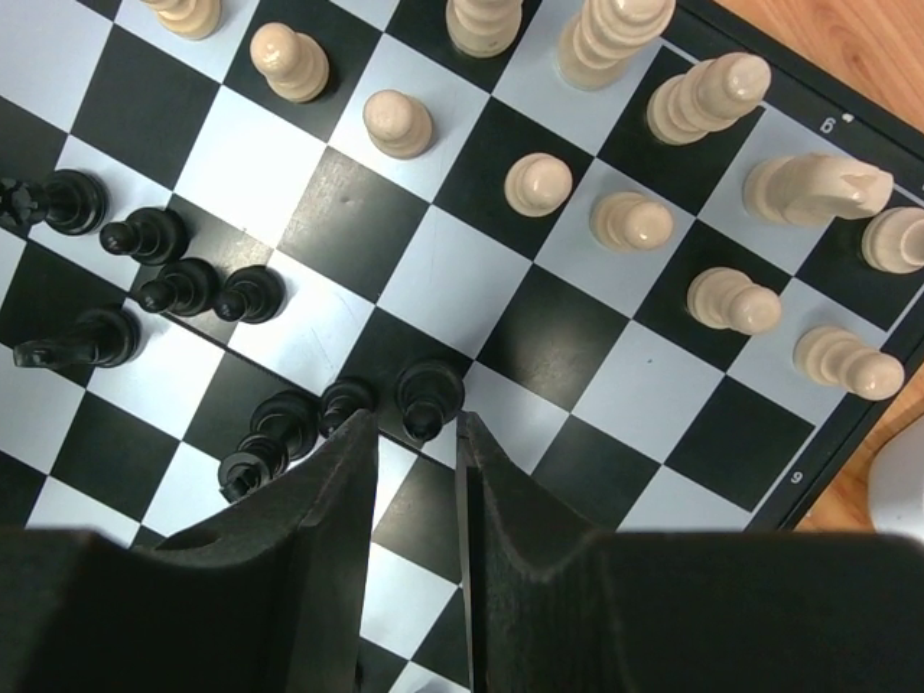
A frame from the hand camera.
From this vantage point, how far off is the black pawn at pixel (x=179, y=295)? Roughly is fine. around 17 centimetres
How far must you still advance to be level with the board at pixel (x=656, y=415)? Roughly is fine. around 2 centimetres
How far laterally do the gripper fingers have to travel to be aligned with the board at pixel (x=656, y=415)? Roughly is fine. right 7 centimetres
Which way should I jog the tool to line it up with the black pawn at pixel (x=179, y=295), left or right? left
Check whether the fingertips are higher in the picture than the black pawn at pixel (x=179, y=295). no
